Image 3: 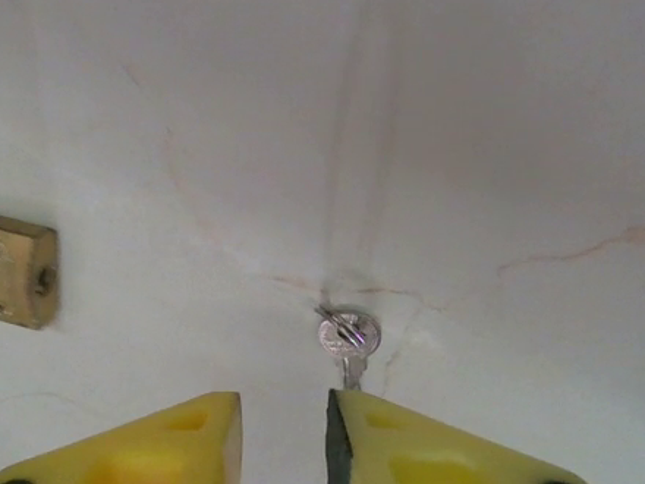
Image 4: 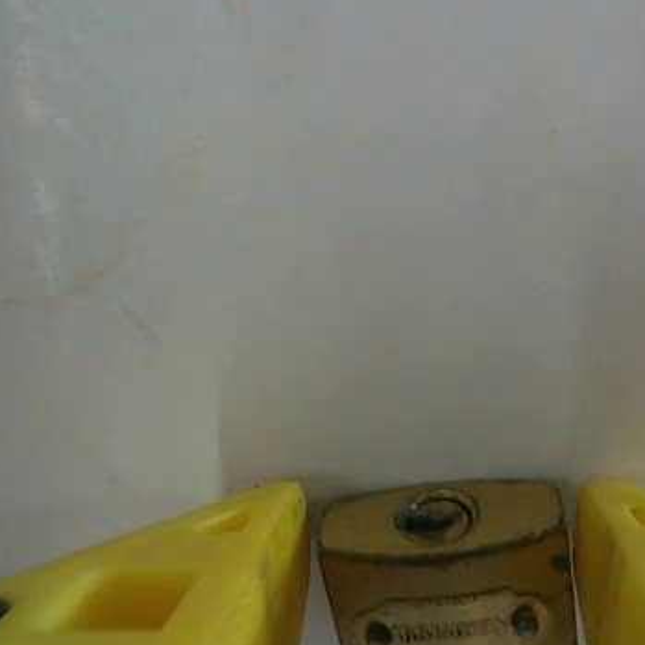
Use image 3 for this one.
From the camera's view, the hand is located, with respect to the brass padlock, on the right.
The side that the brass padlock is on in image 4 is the right.
